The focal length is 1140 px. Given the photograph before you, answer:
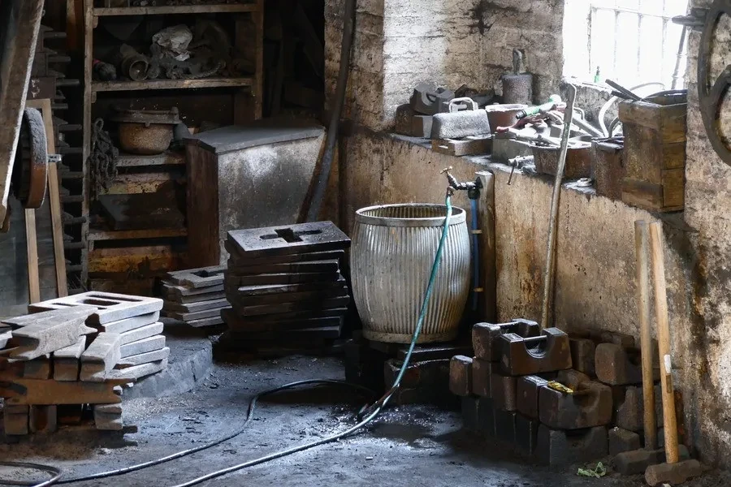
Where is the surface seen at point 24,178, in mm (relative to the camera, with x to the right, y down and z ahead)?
(-1305, -250, 4352)

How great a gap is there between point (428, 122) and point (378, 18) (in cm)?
79

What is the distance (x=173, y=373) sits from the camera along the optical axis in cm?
596

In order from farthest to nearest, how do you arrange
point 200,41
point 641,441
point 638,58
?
point 200,41 → point 638,58 → point 641,441

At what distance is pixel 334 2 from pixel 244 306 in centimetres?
241

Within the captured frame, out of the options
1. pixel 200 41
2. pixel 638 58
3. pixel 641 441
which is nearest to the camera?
pixel 641 441

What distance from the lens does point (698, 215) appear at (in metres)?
4.52

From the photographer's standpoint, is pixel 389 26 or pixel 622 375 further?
pixel 389 26

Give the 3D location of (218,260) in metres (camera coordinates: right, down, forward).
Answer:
(-0.98, 0.12, 7.60)

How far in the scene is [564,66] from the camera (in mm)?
6832

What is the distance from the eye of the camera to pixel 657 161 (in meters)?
4.59

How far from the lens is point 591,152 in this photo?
542 cm

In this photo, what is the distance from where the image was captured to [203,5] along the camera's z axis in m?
7.86

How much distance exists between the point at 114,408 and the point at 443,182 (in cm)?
239

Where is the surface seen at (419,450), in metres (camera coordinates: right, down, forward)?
(0.25, 0.94, 5.16)

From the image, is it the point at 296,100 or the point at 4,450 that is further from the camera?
the point at 296,100

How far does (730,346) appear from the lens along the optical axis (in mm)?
4414

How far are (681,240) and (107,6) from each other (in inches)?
179

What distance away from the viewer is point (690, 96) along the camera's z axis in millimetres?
4500

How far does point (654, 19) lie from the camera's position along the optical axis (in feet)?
20.6

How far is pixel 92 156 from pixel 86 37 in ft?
2.62

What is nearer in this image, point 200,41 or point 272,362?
point 272,362

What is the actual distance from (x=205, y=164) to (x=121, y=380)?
2.63 metres
